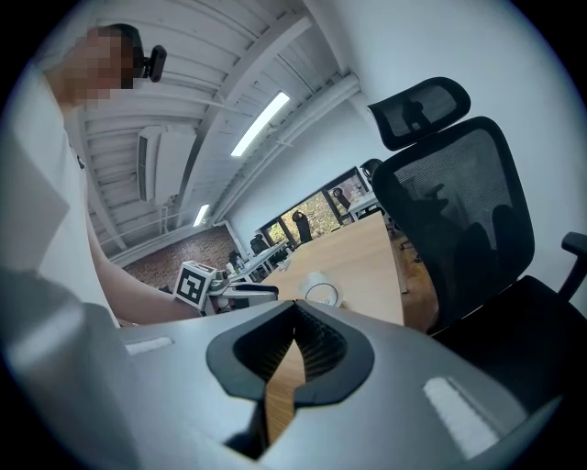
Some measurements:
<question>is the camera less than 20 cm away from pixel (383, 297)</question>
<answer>no</answer>
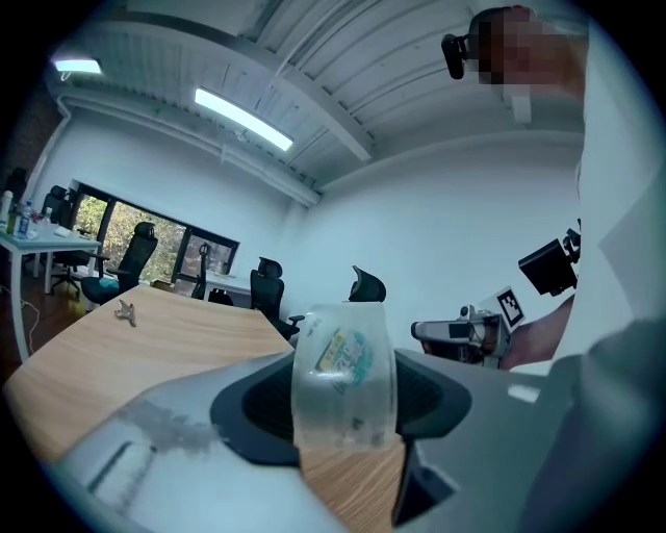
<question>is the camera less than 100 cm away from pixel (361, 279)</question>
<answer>yes</answer>
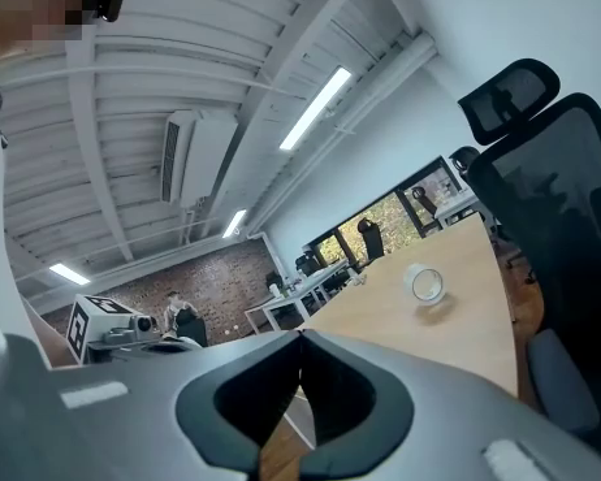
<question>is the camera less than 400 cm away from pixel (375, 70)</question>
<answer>yes</answer>
